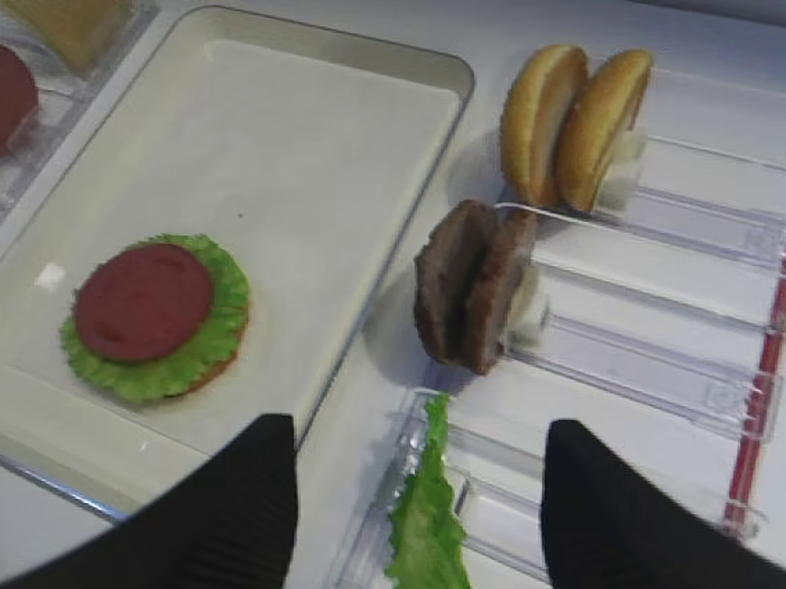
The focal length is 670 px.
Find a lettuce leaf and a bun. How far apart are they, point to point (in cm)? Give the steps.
Lettuce leaf: pixel (137, 381), depth ~ 40.2 cm
Bun: pixel (553, 76), depth ~ 36.6 cm
Difference across the image ~ 29.2 cm
Depth difference = 40.2 - 36.6 = 3.6 cm
Distance = sqrt(difference across the image**2 + depth difference**2) = sqrt(29.2**2 + 3.6**2) = 29.4 cm
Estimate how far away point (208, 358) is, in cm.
40.5
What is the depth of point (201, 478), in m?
0.091
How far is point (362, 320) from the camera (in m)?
0.426
